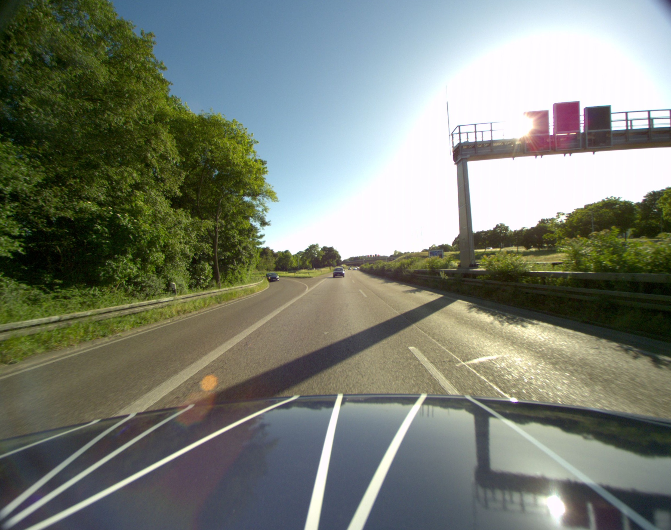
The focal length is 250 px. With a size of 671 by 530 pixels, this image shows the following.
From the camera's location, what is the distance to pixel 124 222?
1004 cm

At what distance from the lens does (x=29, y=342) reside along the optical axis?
507 cm

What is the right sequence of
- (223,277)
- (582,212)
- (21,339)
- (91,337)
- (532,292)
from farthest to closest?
(582,212)
(223,277)
(532,292)
(91,337)
(21,339)

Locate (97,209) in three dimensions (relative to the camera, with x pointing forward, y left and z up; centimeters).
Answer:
(1008, 945, 219)

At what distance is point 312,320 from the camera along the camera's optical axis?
803cm

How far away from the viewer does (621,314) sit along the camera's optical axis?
552cm

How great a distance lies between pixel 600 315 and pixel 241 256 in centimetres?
2213

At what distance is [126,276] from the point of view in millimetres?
10180

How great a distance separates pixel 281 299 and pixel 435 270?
10499 millimetres

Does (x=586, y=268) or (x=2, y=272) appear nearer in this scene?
(x=586, y=268)

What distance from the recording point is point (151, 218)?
13.0 m

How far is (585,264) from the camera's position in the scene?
7.30 meters

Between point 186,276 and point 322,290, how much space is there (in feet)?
28.8

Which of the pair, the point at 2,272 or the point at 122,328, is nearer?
the point at 122,328

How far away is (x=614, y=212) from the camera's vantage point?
56.1 meters

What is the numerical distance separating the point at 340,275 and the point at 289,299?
2417cm

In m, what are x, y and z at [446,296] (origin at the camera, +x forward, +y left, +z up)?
(12.22, -5.56, -1.58)

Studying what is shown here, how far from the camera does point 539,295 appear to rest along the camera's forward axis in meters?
7.76

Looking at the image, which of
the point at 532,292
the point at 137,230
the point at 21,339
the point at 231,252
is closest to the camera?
the point at 21,339

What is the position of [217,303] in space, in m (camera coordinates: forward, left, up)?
(12.57, 5.95, -1.96)

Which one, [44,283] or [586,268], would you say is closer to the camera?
[586,268]

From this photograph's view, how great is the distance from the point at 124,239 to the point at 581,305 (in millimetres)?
15275

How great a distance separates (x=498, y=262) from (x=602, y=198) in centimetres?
8651
